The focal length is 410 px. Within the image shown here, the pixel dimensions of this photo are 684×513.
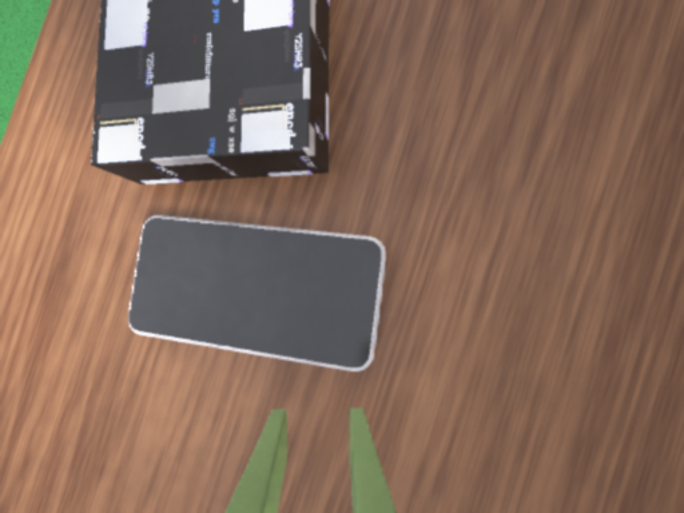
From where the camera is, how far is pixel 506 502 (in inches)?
8.35

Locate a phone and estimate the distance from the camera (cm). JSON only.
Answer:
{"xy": [259, 290], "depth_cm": 24.2}

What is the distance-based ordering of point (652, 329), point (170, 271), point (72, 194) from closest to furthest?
1. point (652, 329)
2. point (170, 271)
3. point (72, 194)

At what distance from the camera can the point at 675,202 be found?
210 millimetres

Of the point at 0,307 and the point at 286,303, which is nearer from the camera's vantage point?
the point at 286,303

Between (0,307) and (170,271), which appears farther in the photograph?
(0,307)

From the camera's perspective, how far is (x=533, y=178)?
0.225 meters

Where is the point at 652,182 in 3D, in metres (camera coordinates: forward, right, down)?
(0.213, 0.161, -0.038)

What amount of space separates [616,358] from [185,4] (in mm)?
299

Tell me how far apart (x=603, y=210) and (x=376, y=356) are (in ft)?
0.473

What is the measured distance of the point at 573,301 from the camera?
21.5 cm

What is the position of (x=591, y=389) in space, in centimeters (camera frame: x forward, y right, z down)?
(20.9, 12.7, 6.8)

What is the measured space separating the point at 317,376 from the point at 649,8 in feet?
0.893

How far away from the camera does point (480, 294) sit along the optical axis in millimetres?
224

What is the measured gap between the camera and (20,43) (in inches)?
45.91

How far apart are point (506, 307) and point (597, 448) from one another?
0.081m

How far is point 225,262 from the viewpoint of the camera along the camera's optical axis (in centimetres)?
24.8

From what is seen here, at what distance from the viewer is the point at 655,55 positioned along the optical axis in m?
0.218

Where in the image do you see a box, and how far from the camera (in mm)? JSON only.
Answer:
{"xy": [211, 90], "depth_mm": 221}
